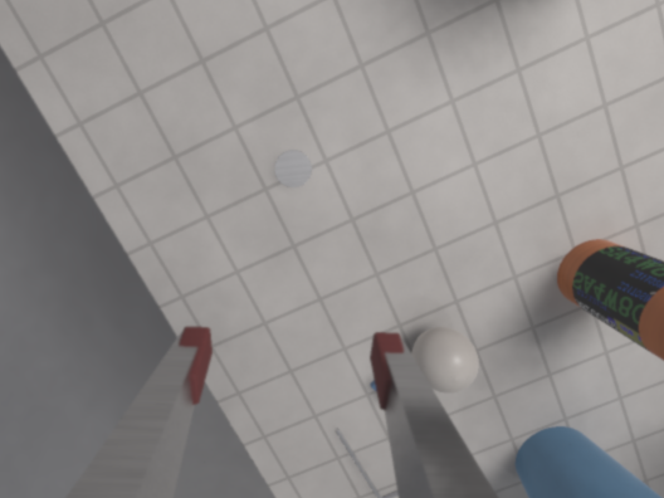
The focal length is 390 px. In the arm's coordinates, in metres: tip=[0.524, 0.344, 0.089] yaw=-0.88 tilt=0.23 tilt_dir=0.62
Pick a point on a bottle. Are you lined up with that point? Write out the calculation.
Bottle: pixel (636, 298)
Going straight down, the gripper lands at: (291, 224)
Offset right in the picture ~ 0.177 m
Offset up in the picture ~ -0.019 m
Picture right, in the arm's axes = (cos(yaw), sin(yaw)) = (cos(-0.88), sin(-0.88)) = (0.637, -0.771)
Picture up, in the arm's axes = (-sin(yaw), cos(yaw)) = (0.771, 0.637)
Move = offset right * picture right + offset up * picture up = 0.177 * (0.637, -0.771) + (-0.019) * (0.771, 0.637) = (0.098, -0.149) m
Target = tip + move = (0.524, 0.344) + (0.098, -0.149) = (0.622, 0.195) m
Length of the move = sqrt(0.098**2 + (-0.149)**2) = 0.178 m
Lined up (within 0.02 m)? 0.178 >= 0.02, so no
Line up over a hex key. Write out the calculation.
Hex key: pixel (364, 472)
Going straight down, the gripper lands at: (291, 224)
Offset right in the picture ~ 0.060 m
Offset up in the picture ~ -0.188 m
Picture right, in the arm's axes = (cos(yaw), sin(yaw)) = (cos(-0.88), sin(-0.88)) = (0.637, -0.771)
Picture up, in the arm's axes = (-sin(yaw), cos(yaw)) = (0.771, 0.637)
Move = offset right * picture right + offset up * picture up = 0.060 * (0.637, -0.771) + (-0.188) * (0.771, 0.637) = (-0.107, -0.166) m
Target = tip + move = (0.524, 0.344) + (-0.107, -0.166) = (0.417, 0.178) m
Length of the move = sqrt((-0.107)**2 + (-0.166)**2) = 0.197 m
Lined up before moving (within 0.02 m)? 0.197 >= 0.02, so no
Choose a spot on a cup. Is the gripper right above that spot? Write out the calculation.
Cup: pixel (585, 483)
Going straight down, the gripper lands at: (291, 224)
Offset right in the picture ~ 0.184 m
Offset up in the picture ~ -0.146 m
Picture right, in the arm's axes = (cos(yaw), sin(yaw)) = (cos(-0.88), sin(-0.88)) = (0.637, -0.771)
Picture up, in the arm's axes = (-sin(yaw), cos(yaw)) = (0.771, 0.637)
Move = offset right * picture right + offset up * picture up = 0.184 * (0.637, -0.771) + (-0.146) * (0.771, 0.637) = (0.005, -0.235) m
Target = tip + move = (0.524, 0.344) + (0.005, -0.235) = (0.529, 0.109) m
Length of the move = sqrt(0.005**2 + (-0.235)**2) = 0.235 m
Lined up (within 0.02 m)? 0.235 >= 0.02, so no
